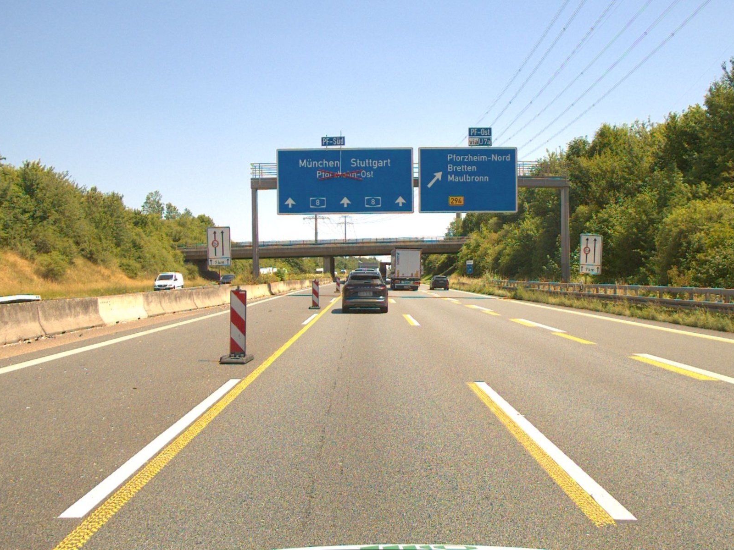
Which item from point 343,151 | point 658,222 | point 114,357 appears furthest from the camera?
point 343,151

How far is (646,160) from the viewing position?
5905 centimetres

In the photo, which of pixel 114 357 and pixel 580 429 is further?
pixel 114 357

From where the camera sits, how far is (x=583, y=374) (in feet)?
38.4

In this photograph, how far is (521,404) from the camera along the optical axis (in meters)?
8.86

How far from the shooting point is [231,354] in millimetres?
12788

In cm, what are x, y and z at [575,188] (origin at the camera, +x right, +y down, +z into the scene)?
(1769, -702, 6247)

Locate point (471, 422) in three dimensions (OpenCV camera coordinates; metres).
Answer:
(1.09, 1.46, 7.70)

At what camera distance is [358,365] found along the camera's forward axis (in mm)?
12476

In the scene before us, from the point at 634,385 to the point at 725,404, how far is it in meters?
1.54

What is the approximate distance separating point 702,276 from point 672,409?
24932 millimetres

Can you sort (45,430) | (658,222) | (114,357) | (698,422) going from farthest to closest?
(658,222) > (114,357) > (698,422) > (45,430)

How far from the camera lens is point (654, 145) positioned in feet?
204

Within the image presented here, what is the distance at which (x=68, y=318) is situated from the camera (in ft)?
62.4

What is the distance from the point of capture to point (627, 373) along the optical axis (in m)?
11.9

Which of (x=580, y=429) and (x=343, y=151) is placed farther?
(x=343, y=151)

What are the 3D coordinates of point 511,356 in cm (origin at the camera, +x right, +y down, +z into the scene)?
(280, 150, 1428)

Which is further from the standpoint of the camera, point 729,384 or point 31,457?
point 729,384

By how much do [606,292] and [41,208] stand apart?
6305 cm

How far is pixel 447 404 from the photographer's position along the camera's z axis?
28.8 feet

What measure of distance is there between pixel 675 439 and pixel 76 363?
952 cm

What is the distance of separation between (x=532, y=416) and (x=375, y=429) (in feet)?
6.49

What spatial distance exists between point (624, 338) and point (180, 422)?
14.0 meters
